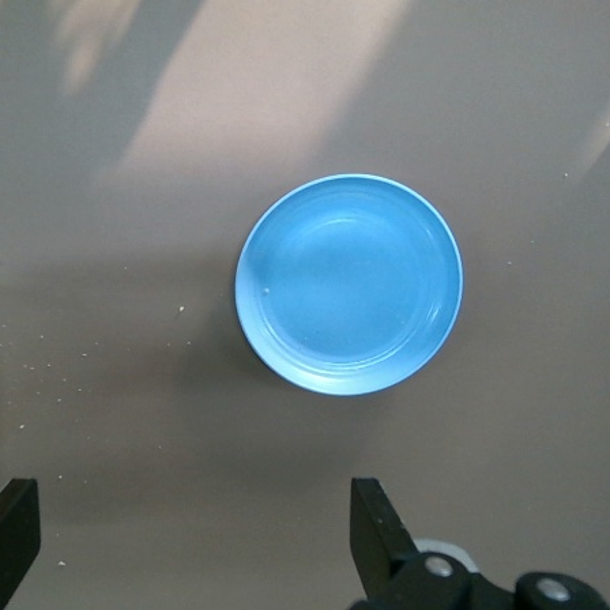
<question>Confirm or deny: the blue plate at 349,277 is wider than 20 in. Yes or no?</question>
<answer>No</answer>
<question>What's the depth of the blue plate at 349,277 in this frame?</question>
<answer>18.9 in</answer>
